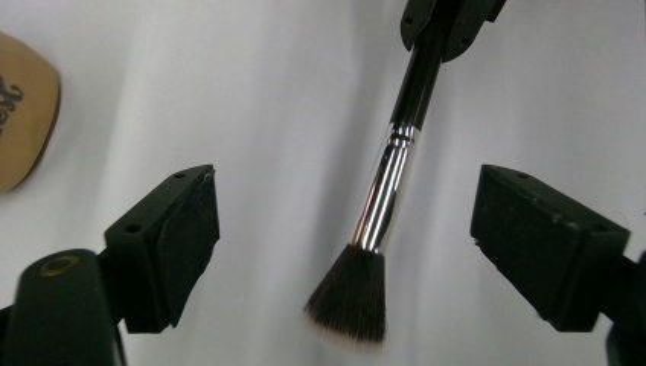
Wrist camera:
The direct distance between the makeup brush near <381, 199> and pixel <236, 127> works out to 9.8 cm.
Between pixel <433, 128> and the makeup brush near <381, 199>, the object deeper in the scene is pixel <433, 128>.
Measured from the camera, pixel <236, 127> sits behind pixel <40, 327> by 12.3 cm.
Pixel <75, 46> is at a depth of 18.1 cm.
